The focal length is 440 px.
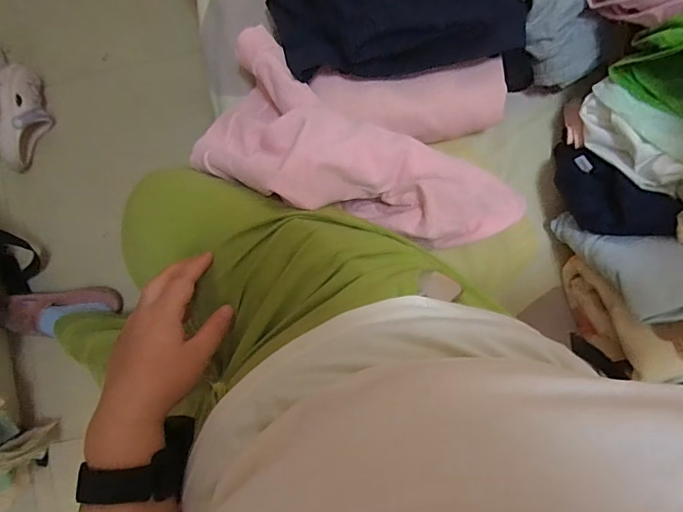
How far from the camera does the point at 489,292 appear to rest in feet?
1.820

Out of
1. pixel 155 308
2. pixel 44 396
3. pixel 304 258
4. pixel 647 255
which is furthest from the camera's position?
pixel 44 396

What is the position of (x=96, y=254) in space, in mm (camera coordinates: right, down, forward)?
(-579, -2, 987)

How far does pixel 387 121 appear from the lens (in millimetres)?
497

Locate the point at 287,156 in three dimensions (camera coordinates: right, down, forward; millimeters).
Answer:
(-51, -90, 405)

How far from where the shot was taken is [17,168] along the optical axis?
2.849 feet

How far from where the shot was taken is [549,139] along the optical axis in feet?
1.884

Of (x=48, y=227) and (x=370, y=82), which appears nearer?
(x=370, y=82)

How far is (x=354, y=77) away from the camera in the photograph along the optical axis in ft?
1.597

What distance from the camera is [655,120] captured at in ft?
1.542

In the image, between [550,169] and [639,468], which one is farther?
[550,169]

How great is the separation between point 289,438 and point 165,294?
178 millimetres

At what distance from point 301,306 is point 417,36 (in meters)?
0.298

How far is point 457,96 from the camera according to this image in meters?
0.506

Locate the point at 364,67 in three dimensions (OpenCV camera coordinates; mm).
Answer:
(22, -195, 478)

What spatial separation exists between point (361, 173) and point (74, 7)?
3.220ft

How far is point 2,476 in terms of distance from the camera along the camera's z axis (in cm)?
71.4

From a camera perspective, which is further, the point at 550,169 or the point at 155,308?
the point at 550,169

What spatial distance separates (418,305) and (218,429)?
17.3 centimetres

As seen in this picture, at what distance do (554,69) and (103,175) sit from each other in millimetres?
896

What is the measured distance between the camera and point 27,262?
876 millimetres

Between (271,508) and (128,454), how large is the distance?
155 mm

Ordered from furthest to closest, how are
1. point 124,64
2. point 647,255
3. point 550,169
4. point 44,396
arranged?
point 124,64
point 44,396
point 550,169
point 647,255
